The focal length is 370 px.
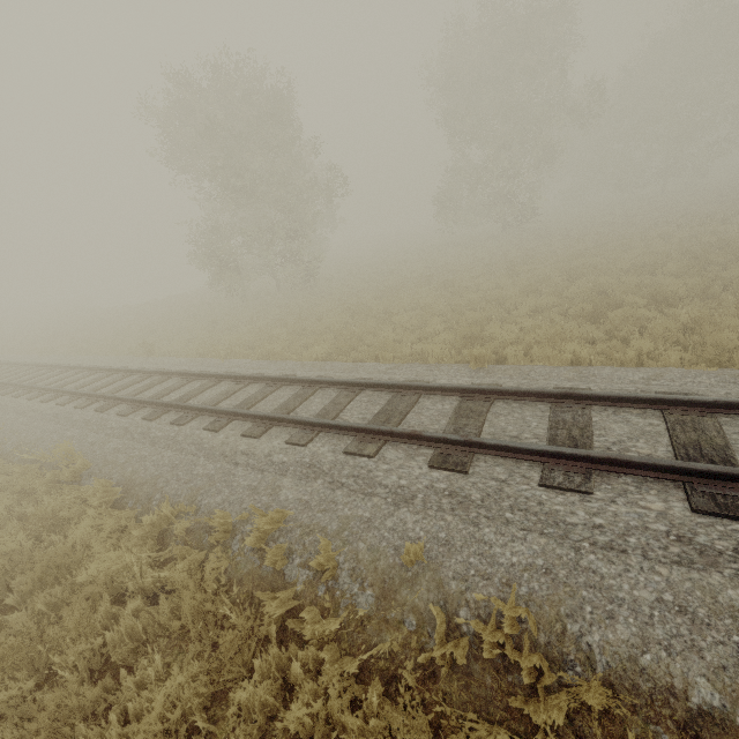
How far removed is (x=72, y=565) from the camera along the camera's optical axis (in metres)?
4.99

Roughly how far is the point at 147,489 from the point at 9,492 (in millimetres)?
3785

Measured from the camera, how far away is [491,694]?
10.1 feet

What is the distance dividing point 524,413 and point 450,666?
11.9 ft

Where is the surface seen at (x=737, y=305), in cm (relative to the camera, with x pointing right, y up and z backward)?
(838, 146, -842)

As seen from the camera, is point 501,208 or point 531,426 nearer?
point 531,426

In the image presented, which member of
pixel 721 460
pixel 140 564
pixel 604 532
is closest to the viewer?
pixel 604 532

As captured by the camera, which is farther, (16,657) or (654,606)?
(16,657)

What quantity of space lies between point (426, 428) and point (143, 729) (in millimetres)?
4462

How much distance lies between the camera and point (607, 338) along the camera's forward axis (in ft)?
30.6

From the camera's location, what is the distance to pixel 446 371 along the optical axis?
814 cm

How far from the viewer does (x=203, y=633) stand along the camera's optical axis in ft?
13.0

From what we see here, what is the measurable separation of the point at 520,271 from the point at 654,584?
15442 mm

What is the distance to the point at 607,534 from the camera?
12.2ft

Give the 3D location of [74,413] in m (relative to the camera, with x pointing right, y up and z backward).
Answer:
(-7.70, -1.16, -9.64)

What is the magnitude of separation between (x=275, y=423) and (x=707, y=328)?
915 centimetres

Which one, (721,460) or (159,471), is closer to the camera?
(721,460)

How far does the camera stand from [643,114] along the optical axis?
3291 cm

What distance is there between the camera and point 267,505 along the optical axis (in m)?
5.19

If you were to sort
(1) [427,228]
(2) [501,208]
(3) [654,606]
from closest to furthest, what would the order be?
(3) [654,606] < (2) [501,208] < (1) [427,228]

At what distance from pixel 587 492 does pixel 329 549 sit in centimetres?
298

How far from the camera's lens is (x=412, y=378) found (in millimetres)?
7797
